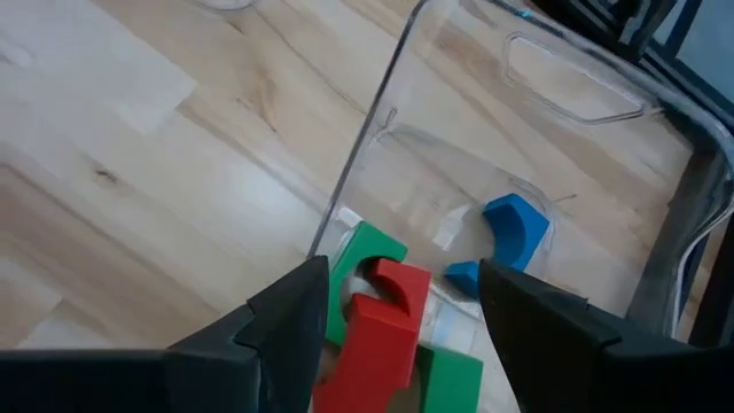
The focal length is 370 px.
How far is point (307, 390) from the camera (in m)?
0.08
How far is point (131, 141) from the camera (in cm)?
20.5
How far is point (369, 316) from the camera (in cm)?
17.2
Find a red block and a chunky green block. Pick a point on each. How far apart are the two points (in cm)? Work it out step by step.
Red block: at (373, 368), depth ≈ 17.4 cm
Chunky green block: at (450, 368), depth ≈ 19.1 cm
Difference across the image ≈ 4.0 cm
Depth difference = 19.1 - 17.4 = 1.7 cm
Total distance = sqrt(difference across the image^2 + depth difference^2) = sqrt(4.0^2 + 1.7^2) = 4.3 cm
